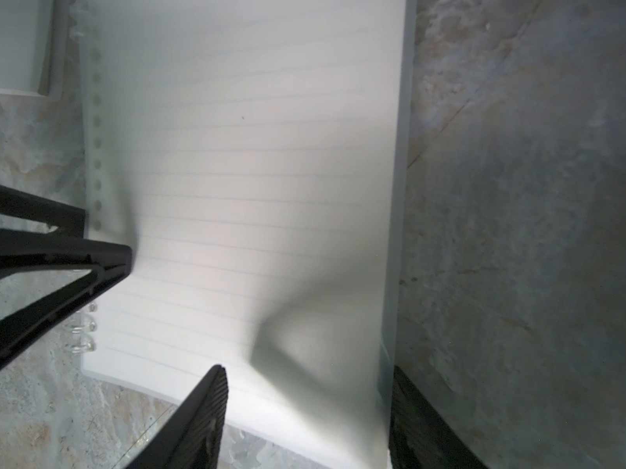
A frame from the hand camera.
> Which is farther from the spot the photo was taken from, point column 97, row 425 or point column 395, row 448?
point column 97, row 425
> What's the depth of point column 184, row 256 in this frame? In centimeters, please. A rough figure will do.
12
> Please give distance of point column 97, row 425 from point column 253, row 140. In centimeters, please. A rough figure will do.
17
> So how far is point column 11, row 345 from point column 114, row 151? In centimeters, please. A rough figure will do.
8
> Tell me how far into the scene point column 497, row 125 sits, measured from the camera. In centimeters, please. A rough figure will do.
9
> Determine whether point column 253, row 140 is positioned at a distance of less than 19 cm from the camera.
yes
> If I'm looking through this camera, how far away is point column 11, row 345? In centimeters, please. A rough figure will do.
8
